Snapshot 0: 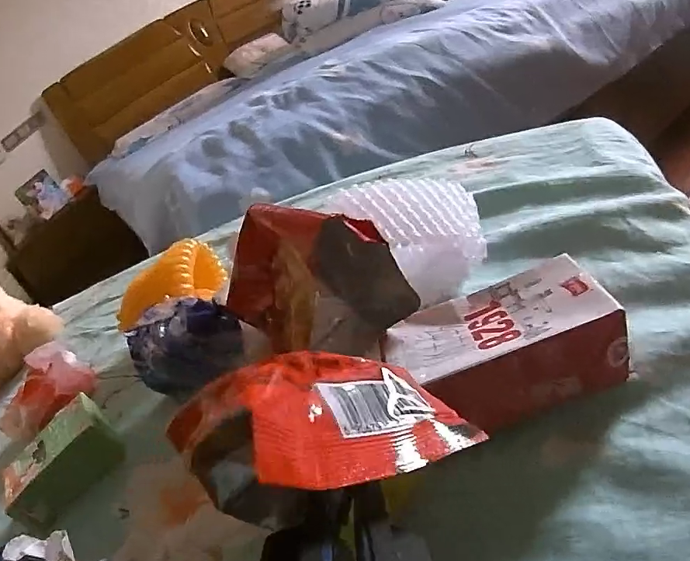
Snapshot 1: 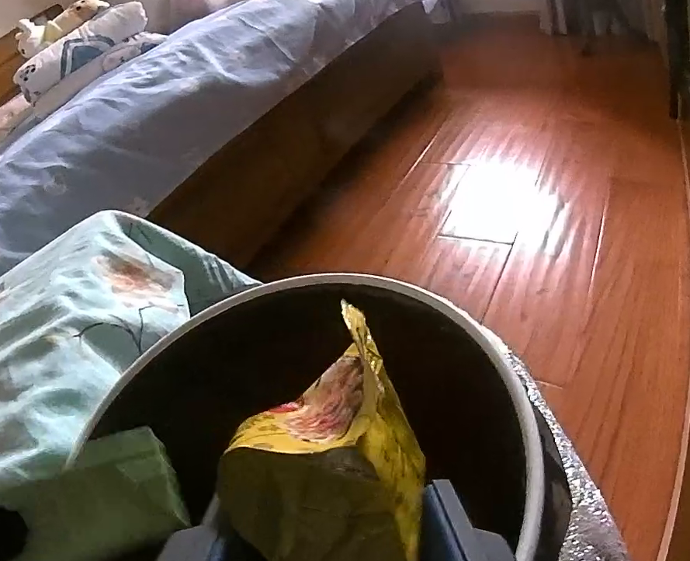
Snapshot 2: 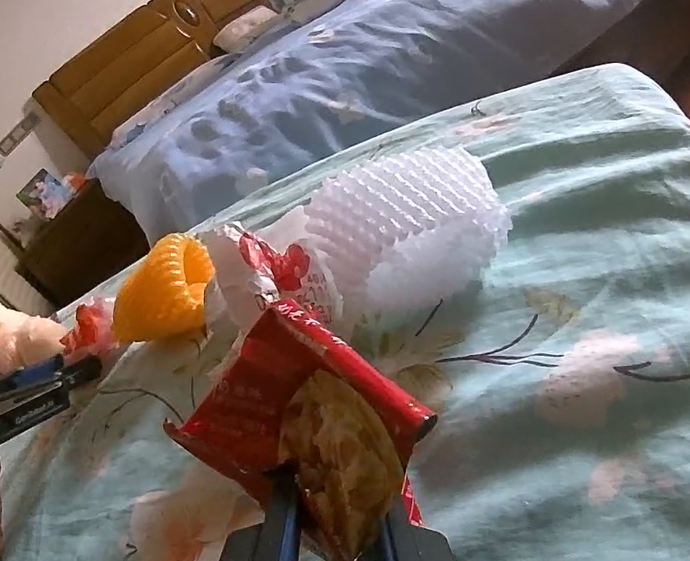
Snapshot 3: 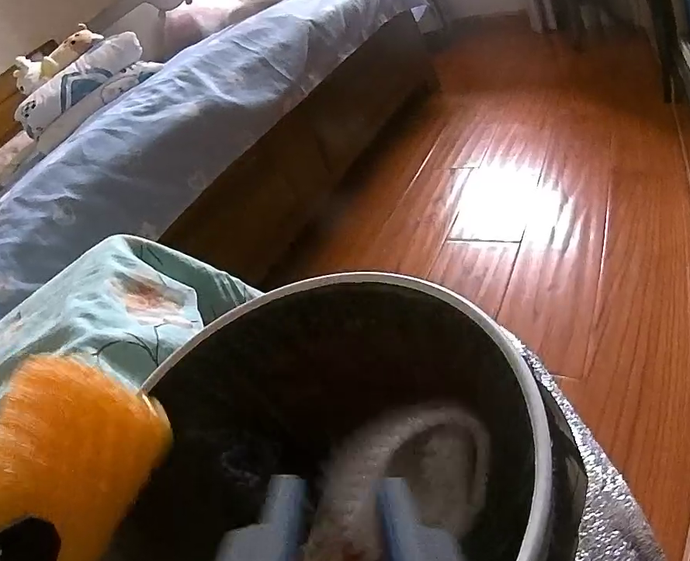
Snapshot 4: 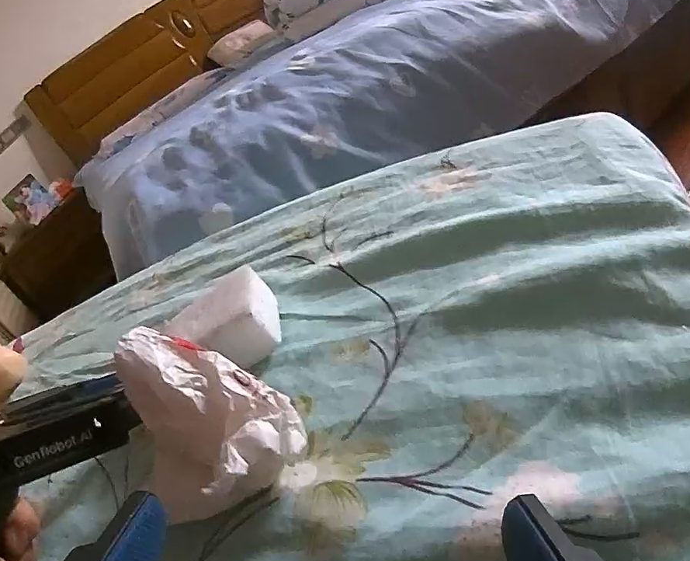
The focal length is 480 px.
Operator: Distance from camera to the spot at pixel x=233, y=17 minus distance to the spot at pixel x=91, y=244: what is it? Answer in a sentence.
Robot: Behind the spot at pixel x=91, y=244, at a greater camera distance, sits the spot at pixel x=233, y=17, by 31.7 centimetres.
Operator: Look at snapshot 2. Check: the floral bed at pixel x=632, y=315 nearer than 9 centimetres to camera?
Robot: No.
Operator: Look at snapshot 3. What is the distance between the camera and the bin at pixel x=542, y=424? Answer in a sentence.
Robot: The bin at pixel x=542, y=424 sits 12.7 centimetres from the camera.
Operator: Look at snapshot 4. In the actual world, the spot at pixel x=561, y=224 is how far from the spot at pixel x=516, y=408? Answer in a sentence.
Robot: The distance separating the spot at pixel x=561, y=224 and the spot at pixel x=516, y=408 is roughly 9.6 centimetres.
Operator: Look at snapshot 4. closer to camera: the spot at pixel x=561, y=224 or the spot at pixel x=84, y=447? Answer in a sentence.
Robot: Of the spot at pixel x=561, y=224 and the spot at pixel x=84, y=447, nearest the camera position is the spot at pixel x=84, y=447.
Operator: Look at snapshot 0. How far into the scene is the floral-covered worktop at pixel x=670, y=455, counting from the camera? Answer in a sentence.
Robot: The z-distance from the camera to the floral-covered worktop at pixel x=670, y=455 is 12.1 centimetres.
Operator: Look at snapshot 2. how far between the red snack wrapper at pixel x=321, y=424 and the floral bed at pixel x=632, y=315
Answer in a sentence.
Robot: The distance of the red snack wrapper at pixel x=321, y=424 from the floral bed at pixel x=632, y=315 is about 11.4 centimetres.
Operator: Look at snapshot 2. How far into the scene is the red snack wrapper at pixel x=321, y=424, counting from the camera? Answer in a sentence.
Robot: The distance from the camera to the red snack wrapper at pixel x=321, y=424 is 10.8 centimetres.
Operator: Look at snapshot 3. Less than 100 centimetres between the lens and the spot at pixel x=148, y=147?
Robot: Yes.
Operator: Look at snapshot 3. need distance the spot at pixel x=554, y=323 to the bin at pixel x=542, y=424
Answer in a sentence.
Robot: The estimated distance from the bin at pixel x=542, y=424 to the spot at pixel x=554, y=323 is 64.3 centimetres.
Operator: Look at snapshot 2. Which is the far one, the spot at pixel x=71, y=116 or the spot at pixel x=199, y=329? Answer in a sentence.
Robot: Comparing the spot at pixel x=71, y=116 with the spot at pixel x=199, y=329, the object at greater depth is the spot at pixel x=71, y=116.
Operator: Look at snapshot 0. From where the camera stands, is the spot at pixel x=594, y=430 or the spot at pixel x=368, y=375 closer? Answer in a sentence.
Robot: Between the spot at pixel x=368, y=375 and the spot at pixel x=594, y=430, the nearer to the camera turns out to be the spot at pixel x=368, y=375.
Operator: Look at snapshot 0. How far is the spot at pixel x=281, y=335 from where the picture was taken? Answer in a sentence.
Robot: The camera sees the spot at pixel x=281, y=335 at a depth of 18.0 centimetres.
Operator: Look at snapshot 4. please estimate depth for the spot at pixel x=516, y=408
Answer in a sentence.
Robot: Seen from the camera, the spot at pixel x=516, y=408 lies at a depth of 14.8 centimetres.
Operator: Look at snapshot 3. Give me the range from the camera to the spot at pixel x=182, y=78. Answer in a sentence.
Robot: The spot at pixel x=182, y=78 is at a depth of 84.2 centimetres.
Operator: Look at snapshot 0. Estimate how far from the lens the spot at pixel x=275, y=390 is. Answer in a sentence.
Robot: Looking through the camera, the spot at pixel x=275, y=390 is about 9.8 centimetres away.
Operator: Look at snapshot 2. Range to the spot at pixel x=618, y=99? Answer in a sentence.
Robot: The distance from the camera to the spot at pixel x=618, y=99 is 24.0 centimetres.
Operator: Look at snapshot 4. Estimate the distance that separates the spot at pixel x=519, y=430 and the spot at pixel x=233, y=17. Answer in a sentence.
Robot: Going straight from the spot at pixel x=519, y=430 to the spot at pixel x=233, y=17 covers 259.3 centimetres.
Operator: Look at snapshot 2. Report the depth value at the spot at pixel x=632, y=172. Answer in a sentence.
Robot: In camera coordinates, the spot at pixel x=632, y=172 has a depth of 18.7 centimetres.
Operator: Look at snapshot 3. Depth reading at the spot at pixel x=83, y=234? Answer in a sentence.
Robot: The estimated depth of the spot at pixel x=83, y=234 from the camera is 65.0 centimetres.
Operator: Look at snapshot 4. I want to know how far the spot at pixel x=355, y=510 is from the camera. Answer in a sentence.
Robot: The spot at pixel x=355, y=510 sits 14.4 centimetres from the camera.
